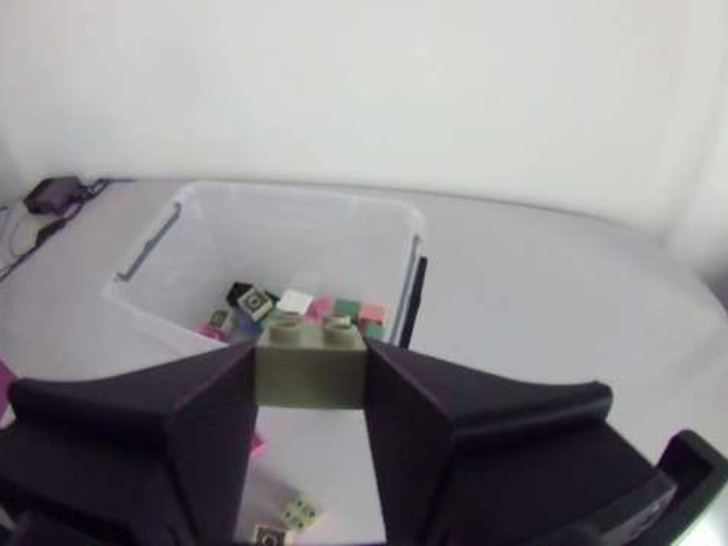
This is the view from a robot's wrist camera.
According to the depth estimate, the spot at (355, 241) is 36cm from the camera.
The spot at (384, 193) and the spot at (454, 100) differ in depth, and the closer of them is the spot at (454, 100).
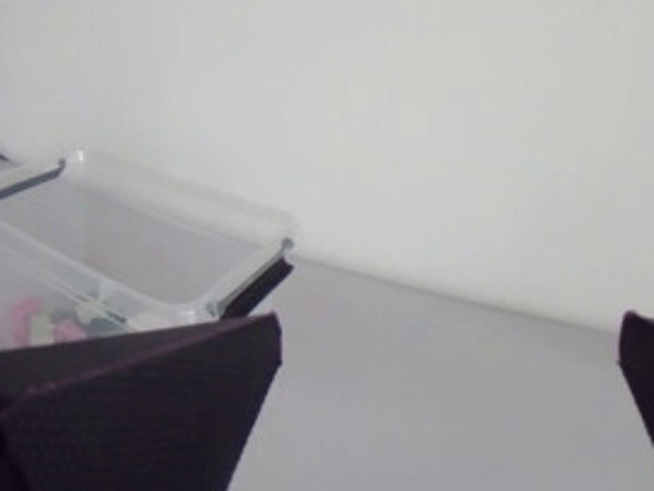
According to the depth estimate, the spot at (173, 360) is 7cm from the camera.
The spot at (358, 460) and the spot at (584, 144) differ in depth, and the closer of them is the spot at (358, 460).
